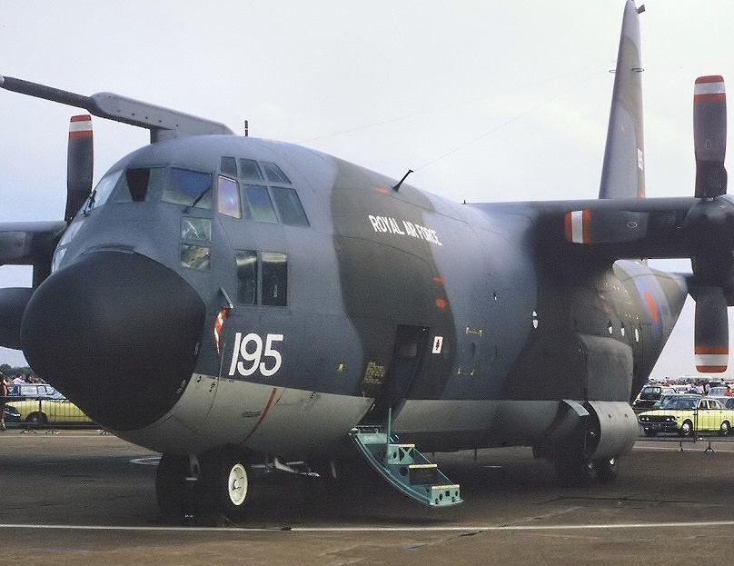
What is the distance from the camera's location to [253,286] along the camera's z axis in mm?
12712

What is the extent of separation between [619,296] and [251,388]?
434 inches

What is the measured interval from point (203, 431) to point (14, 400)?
101 ft

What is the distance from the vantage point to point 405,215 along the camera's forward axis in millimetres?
15752

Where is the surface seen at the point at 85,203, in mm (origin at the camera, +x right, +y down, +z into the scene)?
(-3377, -948, 13596)

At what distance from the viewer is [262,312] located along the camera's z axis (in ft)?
41.7

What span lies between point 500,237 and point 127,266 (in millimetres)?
8239

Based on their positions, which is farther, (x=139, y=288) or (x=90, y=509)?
(x=90, y=509)

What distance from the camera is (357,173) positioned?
50.7 feet

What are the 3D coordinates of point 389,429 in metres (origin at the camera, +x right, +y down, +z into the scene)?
(0.29, 1.90, 14.58)

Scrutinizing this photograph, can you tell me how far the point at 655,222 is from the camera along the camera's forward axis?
18421 millimetres

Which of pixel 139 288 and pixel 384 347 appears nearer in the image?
pixel 139 288

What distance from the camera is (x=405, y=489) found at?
45.7ft

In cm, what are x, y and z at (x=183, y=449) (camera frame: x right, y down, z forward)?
(-204, 185, 1254)

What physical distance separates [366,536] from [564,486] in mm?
7582

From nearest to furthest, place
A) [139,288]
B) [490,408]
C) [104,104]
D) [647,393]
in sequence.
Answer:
[139,288] < [104,104] < [490,408] < [647,393]

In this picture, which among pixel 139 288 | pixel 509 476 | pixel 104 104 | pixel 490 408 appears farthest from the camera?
pixel 509 476

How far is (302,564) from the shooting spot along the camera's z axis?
1005 centimetres

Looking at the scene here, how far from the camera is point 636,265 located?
2386 cm

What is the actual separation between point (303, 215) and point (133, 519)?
4228mm

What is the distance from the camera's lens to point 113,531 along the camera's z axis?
12.5m

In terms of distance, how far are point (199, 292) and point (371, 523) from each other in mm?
3640

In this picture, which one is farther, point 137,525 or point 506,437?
point 506,437
